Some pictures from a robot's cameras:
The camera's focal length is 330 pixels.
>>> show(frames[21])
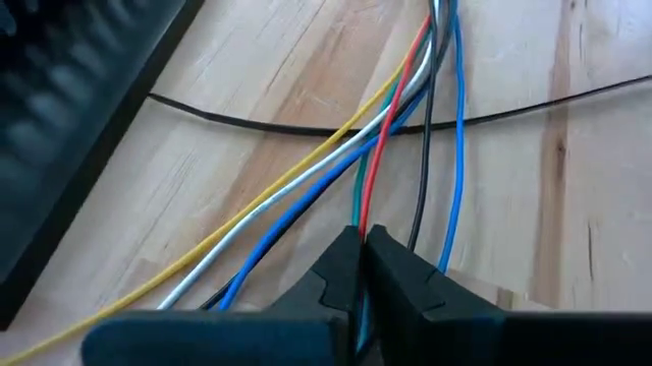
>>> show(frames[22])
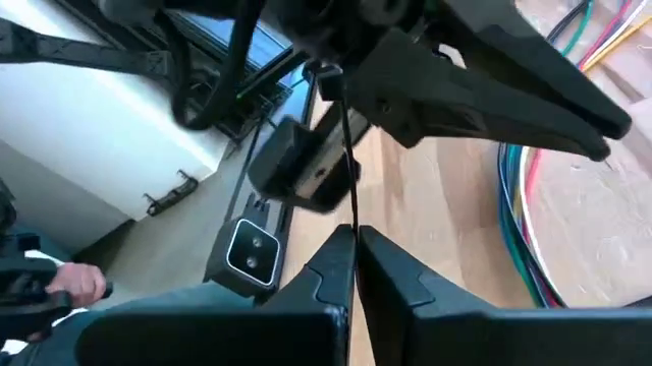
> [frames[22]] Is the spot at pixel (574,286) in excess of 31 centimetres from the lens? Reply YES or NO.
NO
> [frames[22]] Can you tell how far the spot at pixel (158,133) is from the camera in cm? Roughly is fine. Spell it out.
two hundred forty-four centimetres
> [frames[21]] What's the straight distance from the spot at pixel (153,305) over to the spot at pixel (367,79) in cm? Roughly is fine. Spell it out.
eleven centimetres
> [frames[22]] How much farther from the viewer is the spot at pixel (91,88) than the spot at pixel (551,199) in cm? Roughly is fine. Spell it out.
two hundred six centimetres
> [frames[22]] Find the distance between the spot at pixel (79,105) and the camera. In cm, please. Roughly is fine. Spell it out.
two hundred thirty centimetres
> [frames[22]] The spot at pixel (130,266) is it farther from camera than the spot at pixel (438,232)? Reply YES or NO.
YES
